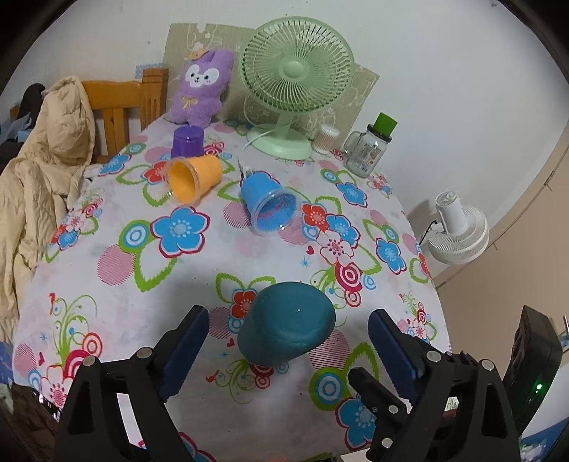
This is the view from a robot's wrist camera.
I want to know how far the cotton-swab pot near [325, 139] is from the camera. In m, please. 0.540
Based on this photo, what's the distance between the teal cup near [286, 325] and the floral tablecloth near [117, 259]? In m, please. 0.237
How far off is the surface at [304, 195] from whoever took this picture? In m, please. 0.418
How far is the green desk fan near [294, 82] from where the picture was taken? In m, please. 0.311
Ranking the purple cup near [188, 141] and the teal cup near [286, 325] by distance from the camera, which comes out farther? purple cup
